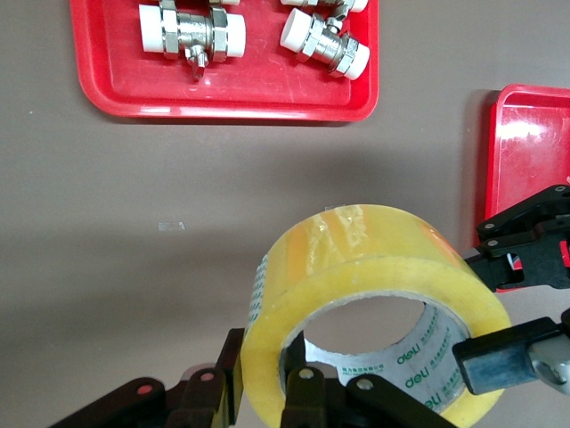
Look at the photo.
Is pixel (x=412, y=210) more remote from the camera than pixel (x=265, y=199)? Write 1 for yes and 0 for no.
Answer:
1
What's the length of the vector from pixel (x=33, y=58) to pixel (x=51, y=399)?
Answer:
35.4 cm.
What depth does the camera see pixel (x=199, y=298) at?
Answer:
42.0 cm.
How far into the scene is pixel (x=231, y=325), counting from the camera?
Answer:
43.9 cm.
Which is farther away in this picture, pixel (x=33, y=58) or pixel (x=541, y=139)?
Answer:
Pixel (x=541, y=139).
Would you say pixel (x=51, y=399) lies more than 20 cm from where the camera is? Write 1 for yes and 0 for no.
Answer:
1
